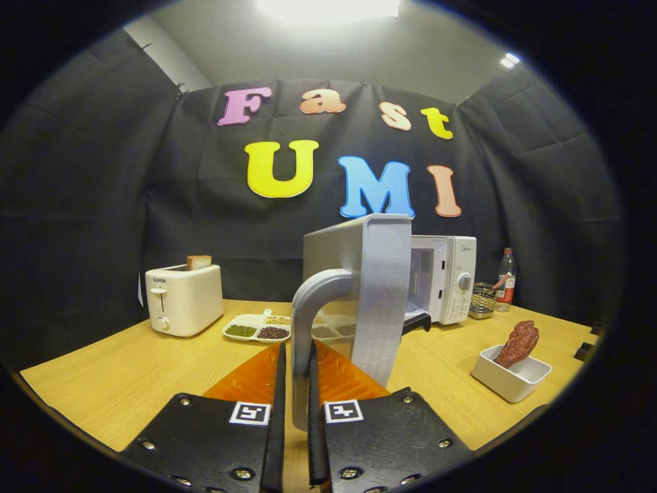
### In terms of depth, which comes first from the camera: the microwave door handle at (308, 322) or the point at (105, 264)?
the microwave door handle at (308, 322)

### How far does the camera sit from the point at (426, 381)? Answer in centimetres.
25.7 cm

### the camera and the point at (475, 239) more than 76 cm apart? Reply YES or NO.
NO

### the depth at the point at (435, 333)? Answer in centimetres.
42.3 cm

